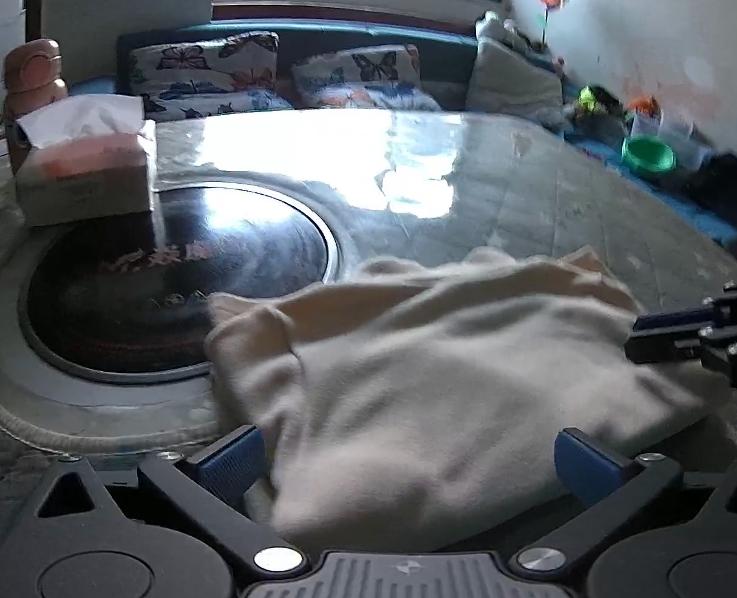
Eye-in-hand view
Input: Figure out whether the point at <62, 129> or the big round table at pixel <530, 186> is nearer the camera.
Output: The point at <62, 129>.
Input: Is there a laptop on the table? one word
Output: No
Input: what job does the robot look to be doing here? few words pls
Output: Folding or handling a garment
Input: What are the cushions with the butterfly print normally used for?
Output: They're for leaning on or resting against when sitting.
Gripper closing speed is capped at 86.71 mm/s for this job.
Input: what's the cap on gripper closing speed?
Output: The gripper closing speed is capped at 86.71 mm/s.
